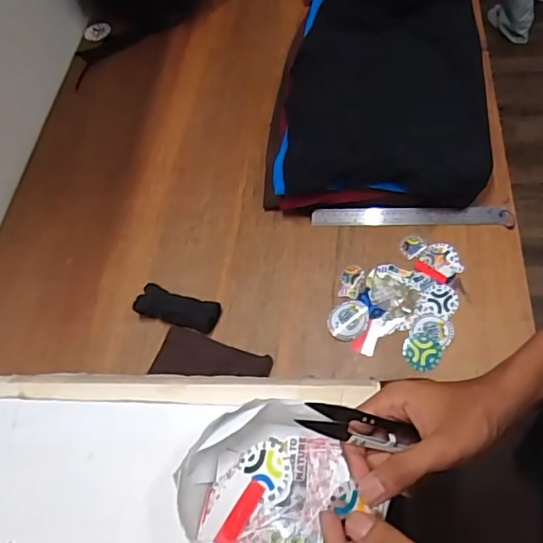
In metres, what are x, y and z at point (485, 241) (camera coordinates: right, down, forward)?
(0.342, -0.047, 0.753)

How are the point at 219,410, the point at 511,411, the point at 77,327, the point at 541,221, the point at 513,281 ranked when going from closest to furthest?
the point at 511,411, the point at 219,410, the point at 513,281, the point at 77,327, the point at 541,221

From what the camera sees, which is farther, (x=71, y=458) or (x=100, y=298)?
(x=100, y=298)

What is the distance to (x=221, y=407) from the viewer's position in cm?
58.5

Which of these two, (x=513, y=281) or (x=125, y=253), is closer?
(x=513, y=281)

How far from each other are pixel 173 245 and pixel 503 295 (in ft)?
1.788

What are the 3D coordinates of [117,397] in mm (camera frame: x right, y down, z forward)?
(-161, 135, 620)

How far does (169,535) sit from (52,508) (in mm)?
125

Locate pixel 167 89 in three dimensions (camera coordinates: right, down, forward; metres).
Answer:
(-0.201, -0.370, 1.050)

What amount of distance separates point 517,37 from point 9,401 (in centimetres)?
215.1

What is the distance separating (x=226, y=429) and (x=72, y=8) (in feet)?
3.417

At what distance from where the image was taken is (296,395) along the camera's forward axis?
1.912ft

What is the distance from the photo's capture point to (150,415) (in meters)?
0.602

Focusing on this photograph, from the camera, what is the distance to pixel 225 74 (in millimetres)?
1060

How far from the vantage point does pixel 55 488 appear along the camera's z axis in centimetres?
59.2

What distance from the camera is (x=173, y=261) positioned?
87.8cm

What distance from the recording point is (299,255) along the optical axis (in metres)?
0.837

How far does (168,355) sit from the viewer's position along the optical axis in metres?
0.810

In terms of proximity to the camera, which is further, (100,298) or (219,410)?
(100,298)

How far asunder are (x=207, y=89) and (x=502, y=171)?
24.01 inches

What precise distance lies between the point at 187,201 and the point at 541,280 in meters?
1.159

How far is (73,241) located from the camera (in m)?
0.959

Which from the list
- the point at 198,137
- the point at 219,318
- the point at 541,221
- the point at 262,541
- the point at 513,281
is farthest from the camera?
the point at 541,221
